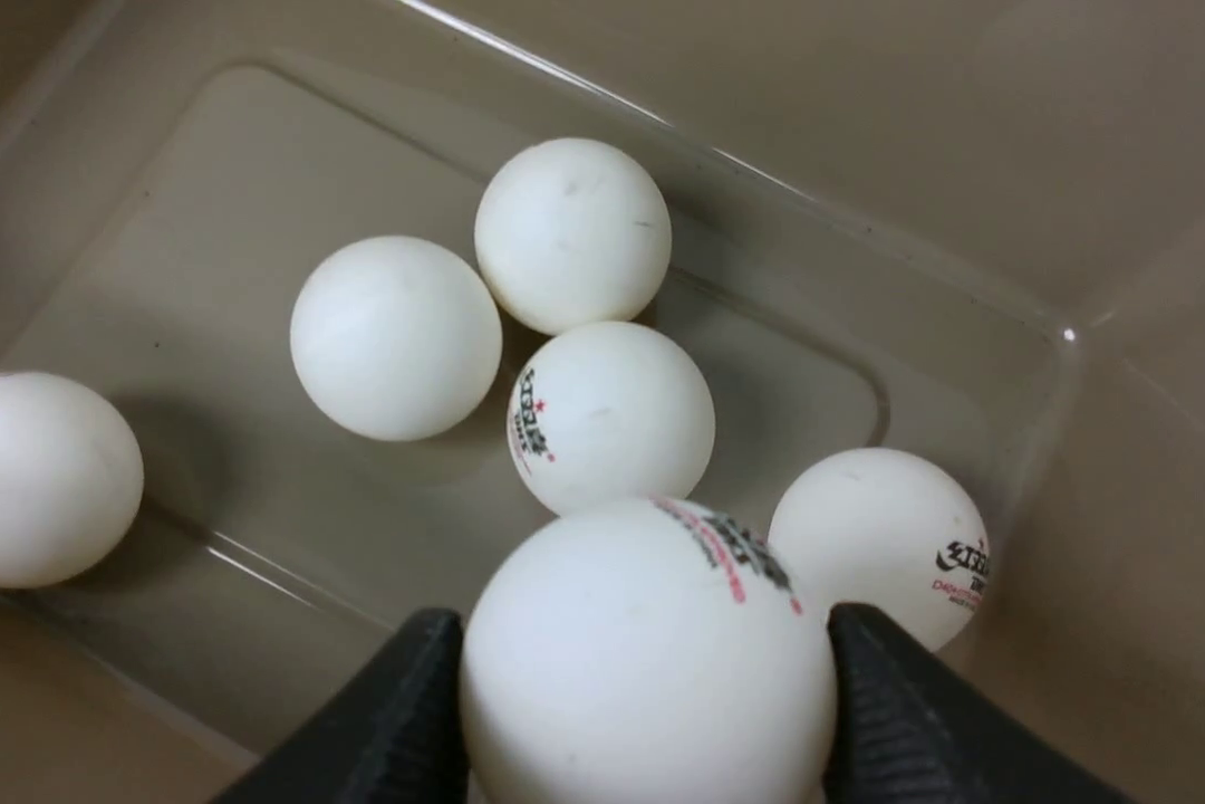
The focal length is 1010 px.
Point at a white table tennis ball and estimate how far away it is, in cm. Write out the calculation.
Location: (648, 671)
Edges: (463, 651), (830, 651)
Size in pixels = 830 - 463 = 367 px
True size ≈ 3.7 cm
Depth = focal length × true size / size in pixels = 1010 × 3.7 / 367 = 10.2 cm
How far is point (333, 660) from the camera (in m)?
0.200
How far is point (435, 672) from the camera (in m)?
0.101
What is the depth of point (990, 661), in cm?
20.3
